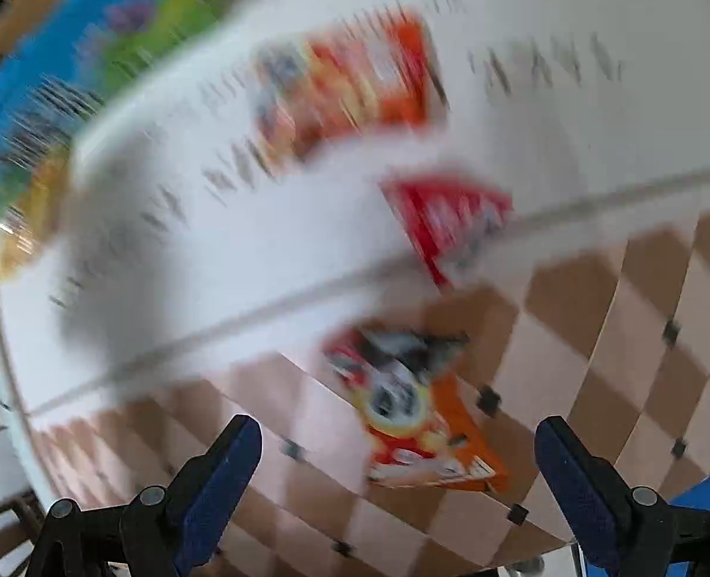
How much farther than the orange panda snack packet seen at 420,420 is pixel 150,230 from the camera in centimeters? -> 4.0 centimeters
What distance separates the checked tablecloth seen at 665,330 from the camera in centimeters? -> 17.8 centimeters
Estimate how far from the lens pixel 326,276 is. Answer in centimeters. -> 22.1 centimeters
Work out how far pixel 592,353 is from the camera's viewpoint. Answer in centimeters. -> 19.0 centimeters
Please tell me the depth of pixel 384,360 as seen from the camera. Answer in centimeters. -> 21.4 centimeters
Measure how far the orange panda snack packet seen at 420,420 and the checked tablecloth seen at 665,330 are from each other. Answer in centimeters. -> 18.0 centimeters
